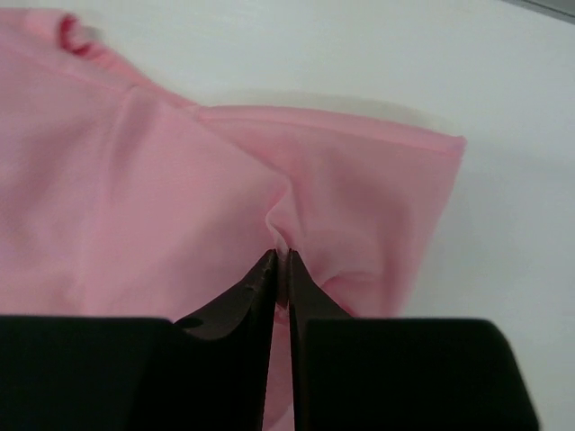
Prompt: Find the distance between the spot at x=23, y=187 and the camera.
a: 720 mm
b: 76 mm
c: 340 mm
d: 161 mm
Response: d

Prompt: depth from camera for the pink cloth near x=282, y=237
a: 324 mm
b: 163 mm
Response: b

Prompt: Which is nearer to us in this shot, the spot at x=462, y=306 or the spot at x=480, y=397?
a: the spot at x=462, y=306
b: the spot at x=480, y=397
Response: b

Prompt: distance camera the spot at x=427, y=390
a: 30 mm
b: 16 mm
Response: a

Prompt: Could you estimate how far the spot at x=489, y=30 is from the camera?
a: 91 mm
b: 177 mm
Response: b

